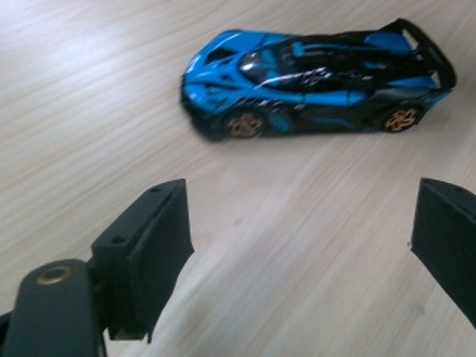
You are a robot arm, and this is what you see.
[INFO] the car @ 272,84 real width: 2.2 in
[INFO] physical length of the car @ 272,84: 5.8 in
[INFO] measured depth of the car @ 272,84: 6.6 in
